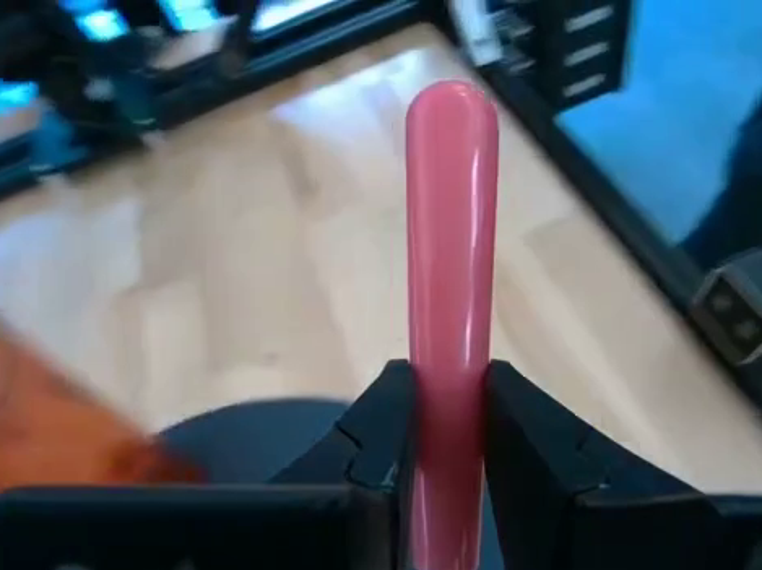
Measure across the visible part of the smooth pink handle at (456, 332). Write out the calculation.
Actual span ≈ 1.5 cm
Opposite edges: (408, 332), (489, 332)
Apparent span = 489 - 408 = 81 px
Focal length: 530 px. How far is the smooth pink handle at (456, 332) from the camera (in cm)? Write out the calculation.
Distance from the camera = focal length · actual span / apparent span = 530 · 1.5 / 81 = 9.8 cm
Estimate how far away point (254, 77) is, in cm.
53.4
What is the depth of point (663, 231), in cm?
33.7
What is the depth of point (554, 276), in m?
0.347
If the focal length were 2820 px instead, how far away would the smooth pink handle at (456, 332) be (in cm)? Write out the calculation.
Distance from the camera = focal length · actual span / apparent span = 2820 · 1.5 / 81 = 52.2 cm
